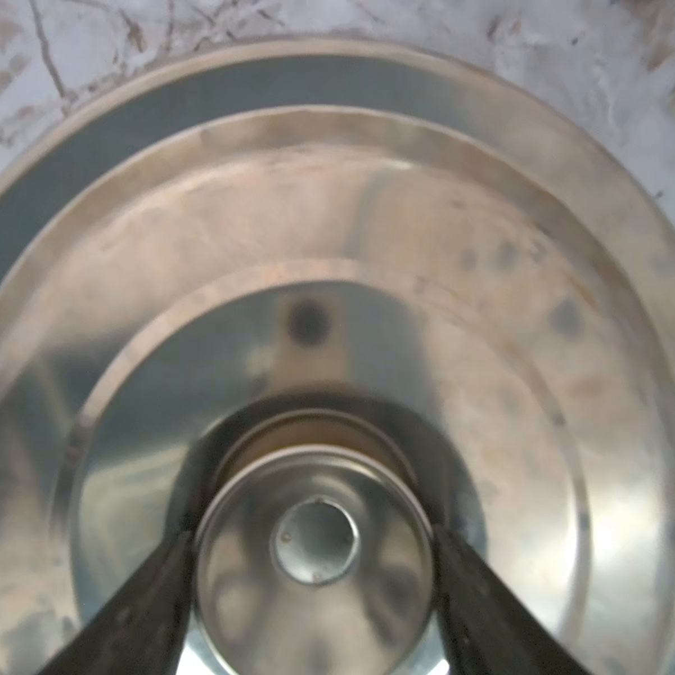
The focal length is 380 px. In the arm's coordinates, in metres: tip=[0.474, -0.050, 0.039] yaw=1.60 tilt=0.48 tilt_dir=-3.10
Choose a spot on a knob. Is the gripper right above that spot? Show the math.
Knob: at (315, 543)
Where the gripper would land: (318, 551)
Gap right in the image ~ -0.001 m
Gap up in the image ~ 0.005 m
Image right, in the arm's axes = (cos(yaw), sin(yaw)) = (cos(1.60), sin(1.60)) = (-0.029, 1.000)
Image up, in the arm's axes = (-sin(yaw), cos(yaw)) = (-1.000, -0.029)
Move = gap right * image right + gap up * image up = -0.001 * (-0.029, 1.000) + 0.005 * (-1.000, -0.029) = (-0.005, -0.001) m
Target = tip + move = (0.474, -0.050) + (-0.005, -0.001) = (0.469, -0.051) m
Distance to move = sqrt((-0.005)**2 + (-0.001)**2) = 0.005 m
Lined up (within 0.02 m)? 0.005 < 0.02, so yes
